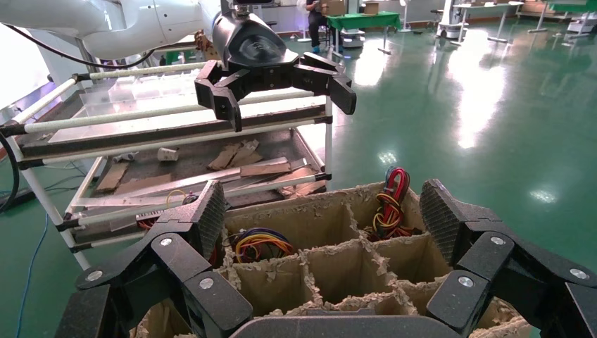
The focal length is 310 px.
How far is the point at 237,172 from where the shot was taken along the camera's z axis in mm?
1533

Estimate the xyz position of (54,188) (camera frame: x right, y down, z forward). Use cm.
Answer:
(-174.7, 11.3, 215.7)

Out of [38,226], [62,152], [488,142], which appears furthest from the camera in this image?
[488,142]

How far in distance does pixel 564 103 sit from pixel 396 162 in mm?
2101

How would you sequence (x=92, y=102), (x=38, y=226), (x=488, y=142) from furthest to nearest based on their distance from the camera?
(x=488, y=142) → (x=38, y=226) → (x=92, y=102)

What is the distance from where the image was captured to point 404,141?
8.236 feet

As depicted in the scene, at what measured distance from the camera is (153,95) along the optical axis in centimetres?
136.3

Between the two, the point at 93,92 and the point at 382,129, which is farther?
the point at 382,129

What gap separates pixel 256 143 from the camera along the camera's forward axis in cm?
179.6

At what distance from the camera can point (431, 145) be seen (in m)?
2.447

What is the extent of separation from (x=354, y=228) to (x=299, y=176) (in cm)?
103.5

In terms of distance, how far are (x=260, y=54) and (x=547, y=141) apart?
2.849 meters

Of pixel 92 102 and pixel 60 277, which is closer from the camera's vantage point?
pixel 92 102

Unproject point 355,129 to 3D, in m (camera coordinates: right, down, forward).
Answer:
(0.482, -0.377, 2.722)

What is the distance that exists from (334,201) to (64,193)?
2.322 metres

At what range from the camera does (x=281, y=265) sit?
0.401 metres

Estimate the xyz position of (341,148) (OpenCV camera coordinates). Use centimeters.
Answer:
(32.9, -18.8, 246.4)

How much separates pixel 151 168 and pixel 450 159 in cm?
200.8

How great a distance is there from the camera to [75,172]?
2309 millimetres

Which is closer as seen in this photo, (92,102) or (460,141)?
(92,102)

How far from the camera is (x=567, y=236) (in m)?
1.590

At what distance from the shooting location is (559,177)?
2.008 metres

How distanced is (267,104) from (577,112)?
315.0 centimetres
